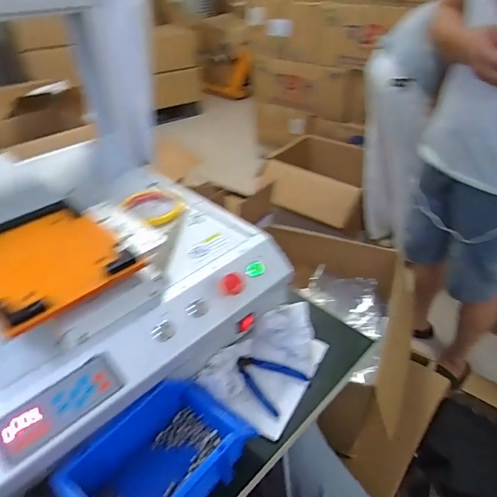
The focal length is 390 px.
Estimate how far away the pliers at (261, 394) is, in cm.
55.5
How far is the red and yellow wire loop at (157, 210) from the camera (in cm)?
62.7
